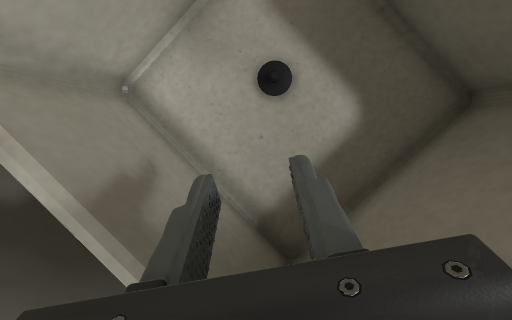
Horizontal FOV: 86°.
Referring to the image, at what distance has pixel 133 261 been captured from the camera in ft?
0.661

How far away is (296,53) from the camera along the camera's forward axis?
1.240 feet

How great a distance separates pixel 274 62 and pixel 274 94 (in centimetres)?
4.3

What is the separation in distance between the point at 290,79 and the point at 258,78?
4.4 cm

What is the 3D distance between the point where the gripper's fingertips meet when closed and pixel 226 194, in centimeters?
26.0

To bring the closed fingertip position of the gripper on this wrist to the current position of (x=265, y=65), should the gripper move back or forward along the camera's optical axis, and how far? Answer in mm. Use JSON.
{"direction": "forward", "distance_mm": 221}

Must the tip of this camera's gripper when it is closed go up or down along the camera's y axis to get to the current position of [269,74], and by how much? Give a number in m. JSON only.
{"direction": "up", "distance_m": 0.123}

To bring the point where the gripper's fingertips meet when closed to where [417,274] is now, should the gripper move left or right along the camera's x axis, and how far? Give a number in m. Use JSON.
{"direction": "right", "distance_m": 0.033}

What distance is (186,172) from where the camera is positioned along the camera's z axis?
0.368 meters

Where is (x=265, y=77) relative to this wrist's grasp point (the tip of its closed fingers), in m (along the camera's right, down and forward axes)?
(0.014, -0.125, 0.223)

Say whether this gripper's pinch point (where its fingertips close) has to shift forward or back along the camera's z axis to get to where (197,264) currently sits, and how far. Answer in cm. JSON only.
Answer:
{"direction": "back", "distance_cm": 5.0}

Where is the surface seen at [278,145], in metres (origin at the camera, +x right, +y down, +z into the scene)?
(0.032, -0.021, 0.394)

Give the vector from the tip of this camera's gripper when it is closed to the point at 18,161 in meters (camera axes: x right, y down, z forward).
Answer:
(-0.168, -0.010, 0.042)

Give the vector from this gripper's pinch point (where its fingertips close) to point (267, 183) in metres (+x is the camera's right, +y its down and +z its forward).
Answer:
(0.018, 0.023, 0.249)

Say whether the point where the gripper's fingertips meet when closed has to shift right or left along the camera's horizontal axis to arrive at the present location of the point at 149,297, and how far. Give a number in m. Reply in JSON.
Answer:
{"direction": "left", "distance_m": 0.024}

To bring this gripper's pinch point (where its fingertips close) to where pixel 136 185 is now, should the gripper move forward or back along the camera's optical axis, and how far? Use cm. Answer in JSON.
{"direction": "forward", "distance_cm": 11.4}

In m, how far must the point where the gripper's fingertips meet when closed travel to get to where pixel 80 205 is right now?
0.138

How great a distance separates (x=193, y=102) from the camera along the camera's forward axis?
0.396 metres

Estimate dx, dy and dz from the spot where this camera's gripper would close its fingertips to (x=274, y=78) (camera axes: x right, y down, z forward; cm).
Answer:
(2.5, -11.7, 20.1)
